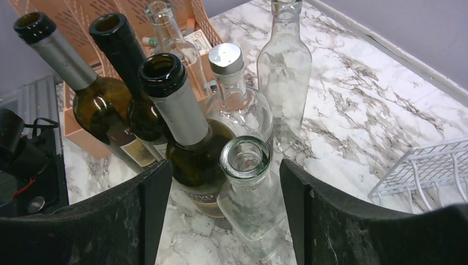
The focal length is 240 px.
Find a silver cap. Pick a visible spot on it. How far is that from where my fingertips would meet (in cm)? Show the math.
Where the fingertips would meet: pixel (226, 164), depth ≈ 14.9 cm
Silver cap: pixel (224, 55), depth ≈ 22.7 cm
Ahead = object depth - fingertip depth = 22.7 - 14.9 = 7.8 cm
Right of the fingertips ≈ -0.5 cm
Down from the fingertips ≈ -9.3 cm
Distance = √(ahead² + right² + down²) = √(7.8² + (-0.5)² + (-9.3)²) = 12.1 cm
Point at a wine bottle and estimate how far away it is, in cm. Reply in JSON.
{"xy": [202, 135], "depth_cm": 18.8}
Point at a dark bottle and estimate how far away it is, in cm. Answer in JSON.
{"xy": [111, 30], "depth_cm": 17.0}
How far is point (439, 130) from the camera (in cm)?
40.5
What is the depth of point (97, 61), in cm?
63.4
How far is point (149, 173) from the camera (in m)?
0.116
